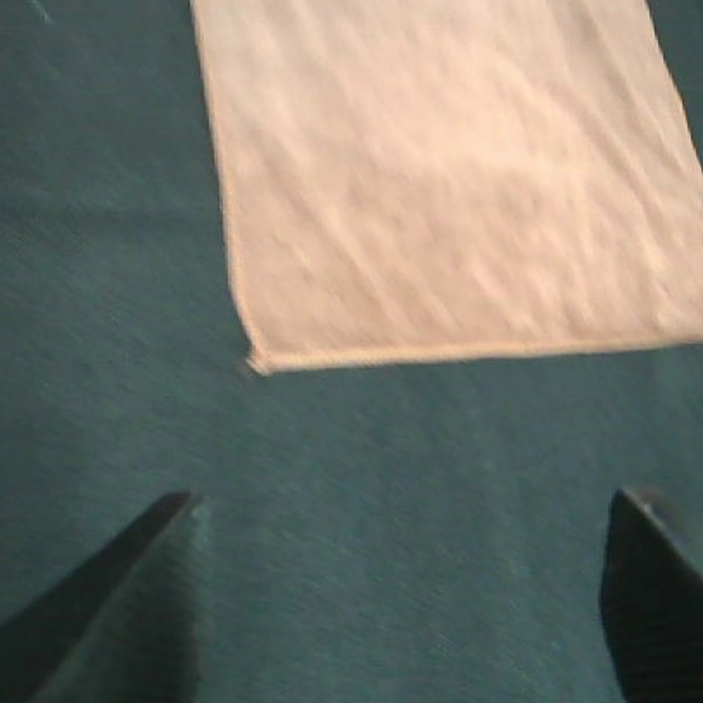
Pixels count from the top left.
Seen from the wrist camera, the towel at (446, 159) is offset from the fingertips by 2.5 centimeters right.
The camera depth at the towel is 44.8 centimeters.
